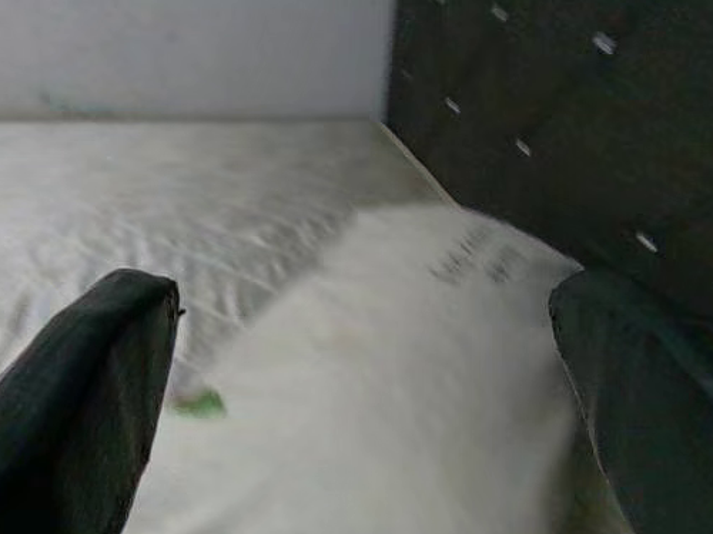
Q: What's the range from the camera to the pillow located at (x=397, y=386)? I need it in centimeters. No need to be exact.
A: Approximately 45 cm
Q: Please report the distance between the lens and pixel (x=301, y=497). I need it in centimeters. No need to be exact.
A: Approximately 38 cm
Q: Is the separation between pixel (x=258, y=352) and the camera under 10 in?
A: No
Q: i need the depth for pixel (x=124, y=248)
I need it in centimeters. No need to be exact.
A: Approximately 87 cm
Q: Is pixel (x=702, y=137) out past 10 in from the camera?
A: Yes
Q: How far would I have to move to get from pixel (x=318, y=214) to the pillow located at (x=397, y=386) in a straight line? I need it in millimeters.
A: Approximately 607 mm
